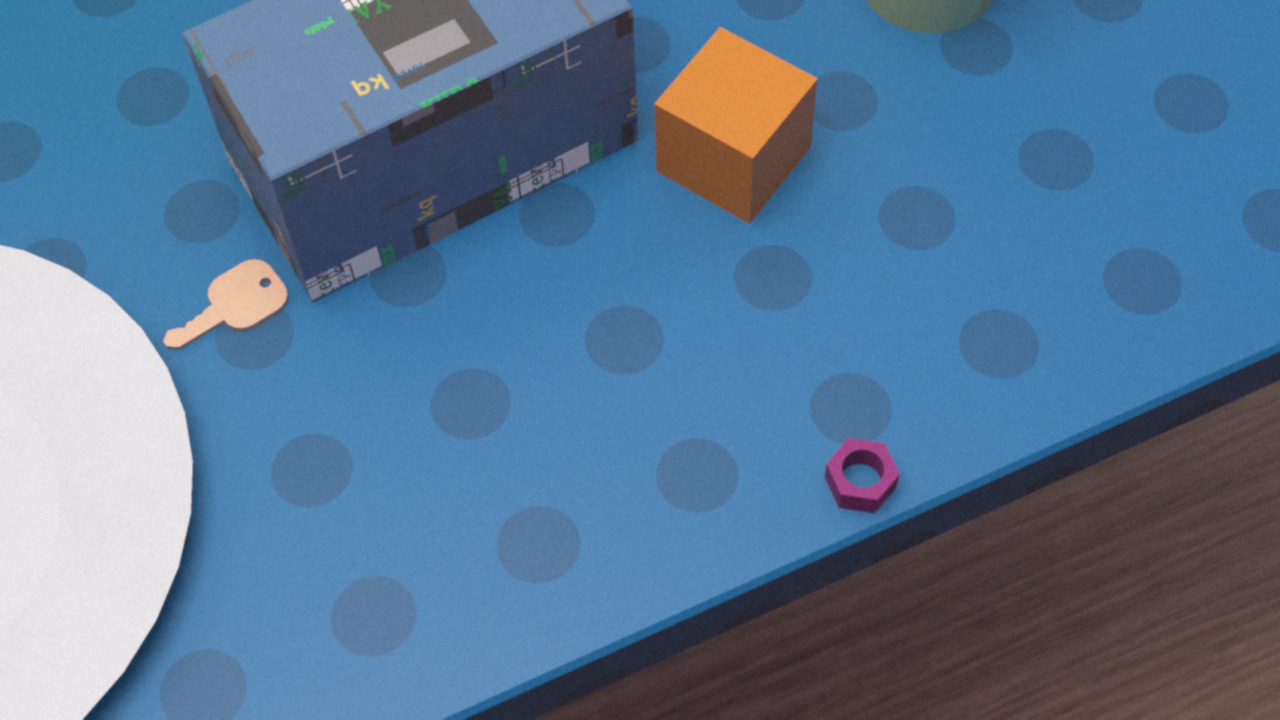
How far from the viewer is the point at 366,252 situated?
60.7 cm

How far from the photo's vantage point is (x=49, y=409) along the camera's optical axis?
1.935 ft

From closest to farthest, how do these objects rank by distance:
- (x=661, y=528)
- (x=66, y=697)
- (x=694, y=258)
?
(x=66, y=697)
(x=661, y=528)
(x=694, y=258)

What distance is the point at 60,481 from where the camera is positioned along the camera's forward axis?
580 mm

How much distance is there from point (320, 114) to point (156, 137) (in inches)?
4.38

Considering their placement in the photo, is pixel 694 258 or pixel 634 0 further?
pixel 634 0

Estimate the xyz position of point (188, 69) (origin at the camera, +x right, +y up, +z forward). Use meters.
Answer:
(-0.159, 0.102, 0.662)

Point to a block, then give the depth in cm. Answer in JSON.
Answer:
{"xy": [734, 124], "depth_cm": 59.9}

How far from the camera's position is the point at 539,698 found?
0.560 metres

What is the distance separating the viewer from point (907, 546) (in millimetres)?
595

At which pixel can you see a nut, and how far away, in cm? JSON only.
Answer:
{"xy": [867, 457], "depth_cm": 57.6}

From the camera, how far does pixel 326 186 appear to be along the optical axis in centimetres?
56.9

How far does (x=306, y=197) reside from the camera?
1.862 feet

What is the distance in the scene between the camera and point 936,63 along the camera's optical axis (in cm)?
65.6

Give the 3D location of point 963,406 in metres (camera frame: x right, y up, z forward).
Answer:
(0.101, -0.015, 0.590)

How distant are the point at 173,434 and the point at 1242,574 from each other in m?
0.843

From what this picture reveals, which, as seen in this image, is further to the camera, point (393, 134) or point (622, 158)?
point (622, 158)

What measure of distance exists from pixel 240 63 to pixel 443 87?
0.207 feet

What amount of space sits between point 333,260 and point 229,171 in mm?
66
